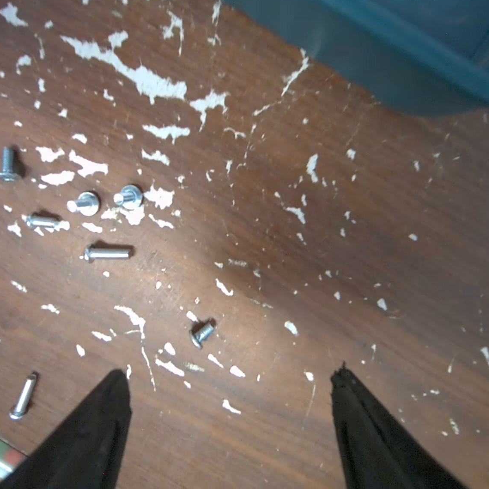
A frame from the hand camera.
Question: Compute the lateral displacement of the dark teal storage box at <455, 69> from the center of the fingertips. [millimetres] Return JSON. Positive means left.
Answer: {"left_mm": -57}

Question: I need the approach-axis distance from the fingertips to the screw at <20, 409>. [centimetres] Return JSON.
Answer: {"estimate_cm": 4.3}

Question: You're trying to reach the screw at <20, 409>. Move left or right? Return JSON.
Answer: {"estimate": "left"}

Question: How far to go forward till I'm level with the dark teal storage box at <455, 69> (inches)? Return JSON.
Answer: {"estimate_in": 0.8}

